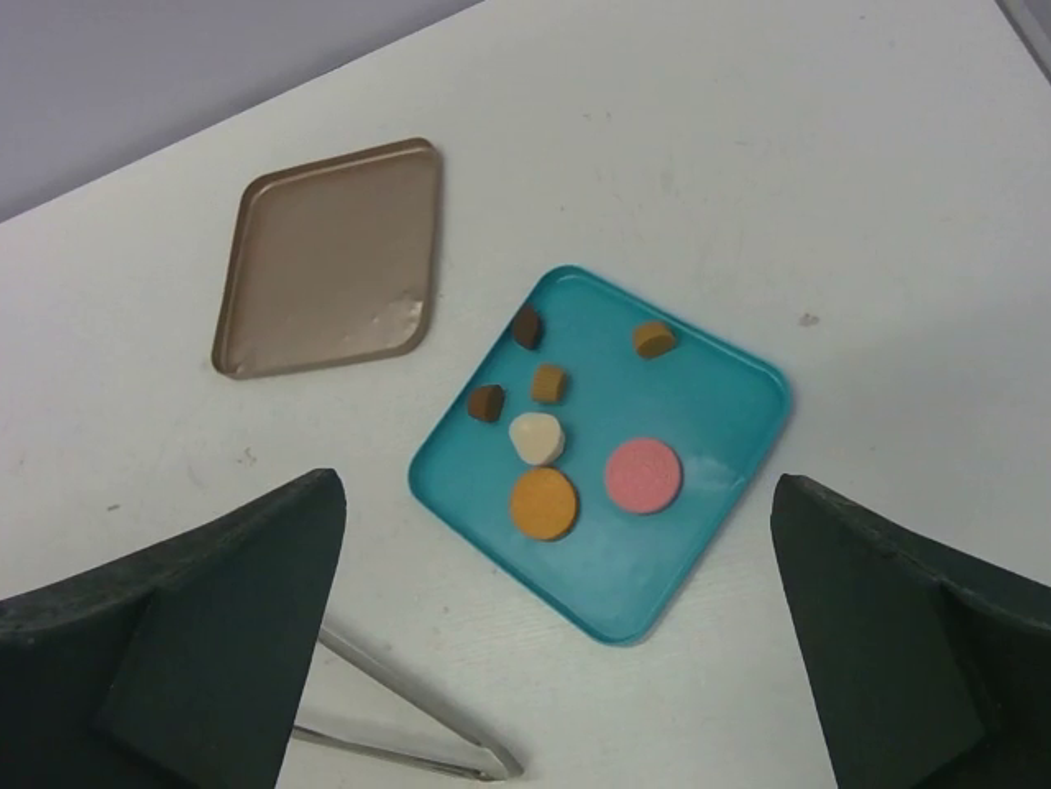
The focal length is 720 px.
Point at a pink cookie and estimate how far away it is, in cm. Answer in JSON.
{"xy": [642, 475], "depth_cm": 41.3}
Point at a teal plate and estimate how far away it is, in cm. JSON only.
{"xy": [702, 398], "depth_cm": 42.5}
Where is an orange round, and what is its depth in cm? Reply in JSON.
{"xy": [541, 497], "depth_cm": 42.6}
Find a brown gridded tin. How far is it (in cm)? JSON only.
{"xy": [329, 280], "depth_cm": 55.2}
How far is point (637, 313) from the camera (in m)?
0.458
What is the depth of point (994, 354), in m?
0.384
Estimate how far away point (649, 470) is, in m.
0.413
